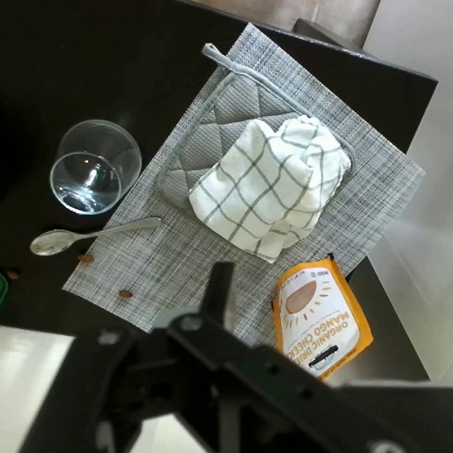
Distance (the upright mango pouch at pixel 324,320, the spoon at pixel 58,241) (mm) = 363
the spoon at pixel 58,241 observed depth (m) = 0.61
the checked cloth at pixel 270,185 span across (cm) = 18
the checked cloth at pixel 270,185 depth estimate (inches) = 21
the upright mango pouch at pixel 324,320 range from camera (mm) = 580
